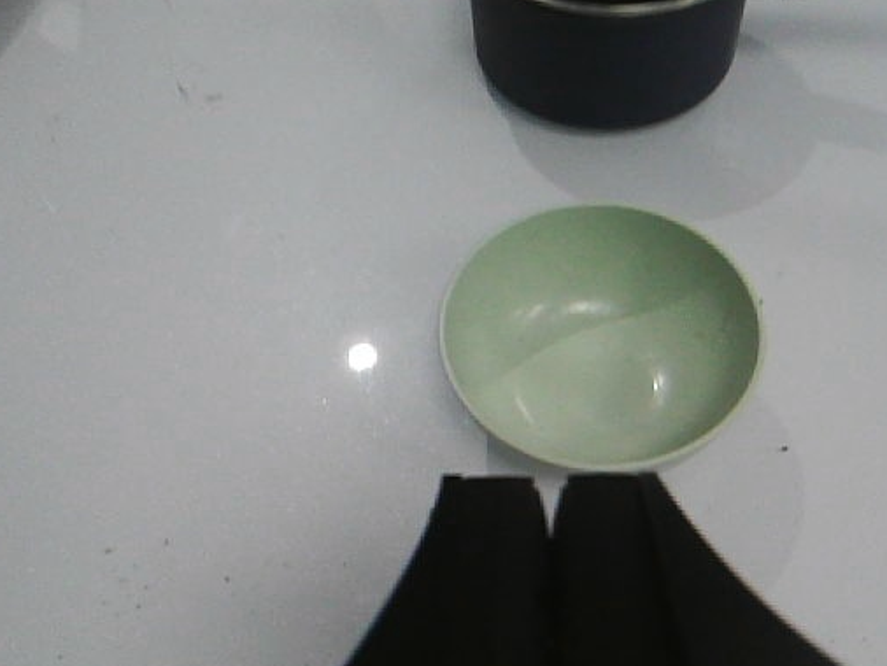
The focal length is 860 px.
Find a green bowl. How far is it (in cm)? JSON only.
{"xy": [600, 332], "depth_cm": 42.6}
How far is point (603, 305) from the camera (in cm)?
42.8
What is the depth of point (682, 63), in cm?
47.0
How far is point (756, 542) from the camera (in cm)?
36.4
